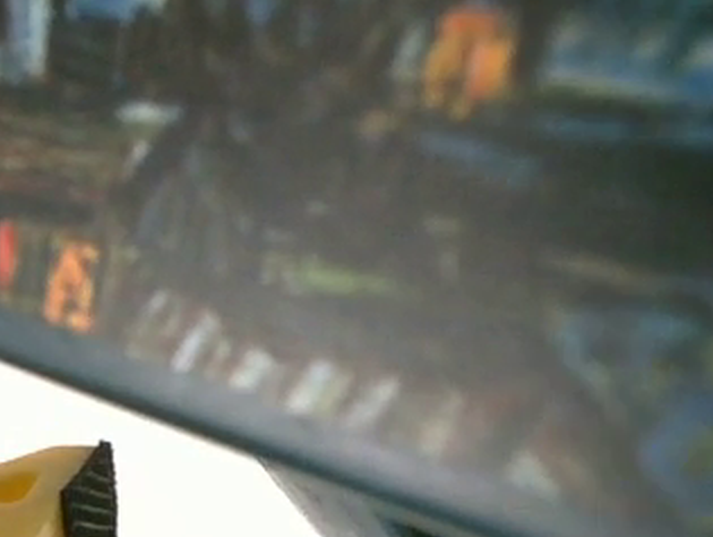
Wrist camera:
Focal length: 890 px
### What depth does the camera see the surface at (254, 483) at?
roughly 124mm

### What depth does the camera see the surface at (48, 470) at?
roughly 84mm

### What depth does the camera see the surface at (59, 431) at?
roughly 139mm

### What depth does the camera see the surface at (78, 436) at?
roughly 138mm

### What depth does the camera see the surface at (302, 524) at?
roughly 122mm

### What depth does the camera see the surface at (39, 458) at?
roughly 87mm

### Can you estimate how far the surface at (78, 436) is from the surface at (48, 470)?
roughly 56mm

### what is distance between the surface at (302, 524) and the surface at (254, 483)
roughly 8mm

